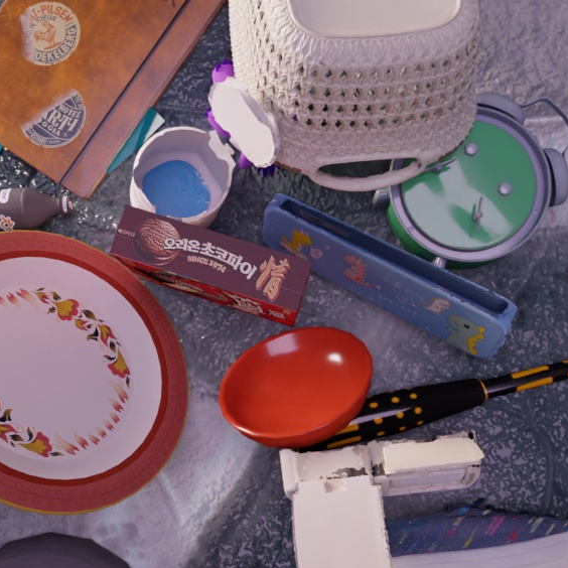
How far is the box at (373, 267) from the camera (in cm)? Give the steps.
Edges: (264, 214), (508, 335)
Real size ≈ 21.2 cm
Apparent size = sqrt((508 - 264)^2 + (335 - 214)^2) = 272 px
Focal length ≈ 920 px
Depth = focal length * real size / apparent size = 920 * 21.2 / 272 = 71.7 cm
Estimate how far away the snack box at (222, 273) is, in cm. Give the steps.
Edges: (114, 235), (304, 293)
Real size ≈ 14.9 cm
Apparent size = sqrt((304 - 114)^2 + (293 - 235)^2) = 199 px
Depth = focal length * real size / apparent size = 920 * 14.9 / 199 = 68.9 cm
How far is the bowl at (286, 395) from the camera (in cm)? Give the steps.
Edges: (219, 388), (369, 387)
Real size ≈ 11.6 cm
Apparent size = sqrt((369 - 219)^2 + (388 - 387)^2) = 150 px
Depth = focal length * real size / apparent size = 920 * 11.6 / 150 = 71.1 cm
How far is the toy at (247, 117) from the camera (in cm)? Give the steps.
Edges: (212, 74), (279, 165)
Real size ≈ 9.3 cm
Apparent size = sqrt((279 - 212)^2 + (165 - 74)^2) = 113 px
Depth = focal length * real size / apparent size = 920 * 9.3 / 113 = 75.7 cm
